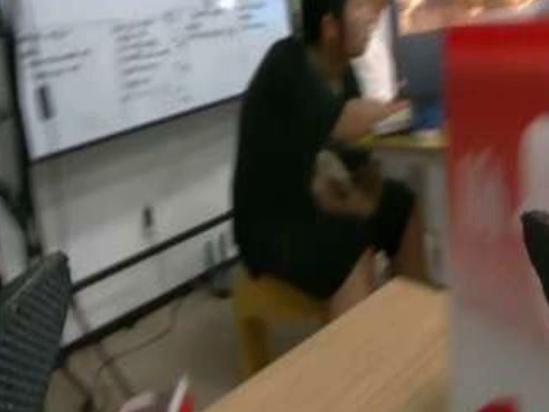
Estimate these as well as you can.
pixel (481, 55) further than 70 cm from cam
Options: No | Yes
No
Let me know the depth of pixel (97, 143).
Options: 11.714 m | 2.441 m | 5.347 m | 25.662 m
2.441 m
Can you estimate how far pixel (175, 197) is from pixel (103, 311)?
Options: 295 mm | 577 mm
577 mm
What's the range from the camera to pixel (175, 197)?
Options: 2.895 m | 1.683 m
2.895 m
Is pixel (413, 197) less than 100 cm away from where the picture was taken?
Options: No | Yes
No
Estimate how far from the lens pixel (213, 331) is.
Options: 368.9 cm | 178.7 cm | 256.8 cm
256.8 cm
